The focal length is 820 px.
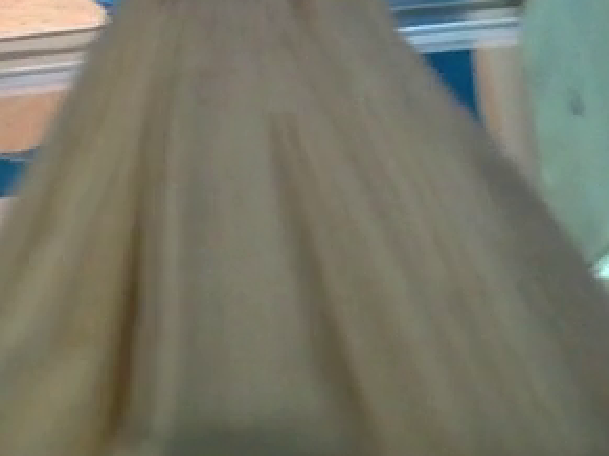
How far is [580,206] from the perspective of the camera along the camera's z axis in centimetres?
61.0

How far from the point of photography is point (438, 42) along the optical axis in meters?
0.762

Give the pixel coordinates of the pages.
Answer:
(252, 262)

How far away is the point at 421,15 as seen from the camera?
75.4 cm

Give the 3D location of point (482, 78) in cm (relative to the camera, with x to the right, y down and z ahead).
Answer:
(15.7, -13.3, 76.3)

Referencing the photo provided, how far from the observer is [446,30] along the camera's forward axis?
0.760 m

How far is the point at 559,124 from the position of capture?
0.657 m

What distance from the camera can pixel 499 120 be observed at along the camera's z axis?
754 mm

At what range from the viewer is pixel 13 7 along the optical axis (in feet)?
2.273

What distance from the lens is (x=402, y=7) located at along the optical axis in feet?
2.463
